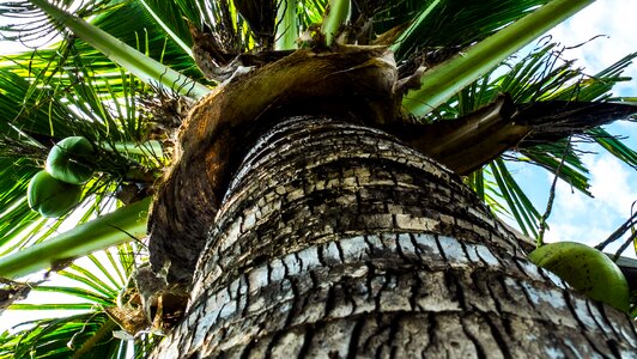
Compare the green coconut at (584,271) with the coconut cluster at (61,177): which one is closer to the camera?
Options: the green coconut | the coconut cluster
the green coconut
